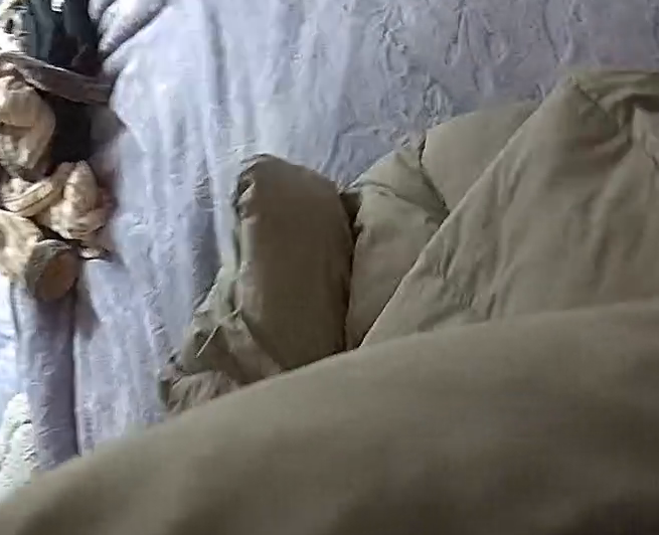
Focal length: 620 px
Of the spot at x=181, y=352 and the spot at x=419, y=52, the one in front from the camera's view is the spot at x=419, y=52.
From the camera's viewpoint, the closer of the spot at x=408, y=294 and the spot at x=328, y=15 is the spot at x=408, y=294.
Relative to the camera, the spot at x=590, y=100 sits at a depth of 21.9 cm.
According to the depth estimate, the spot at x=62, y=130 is 82.4 cm from the camera.
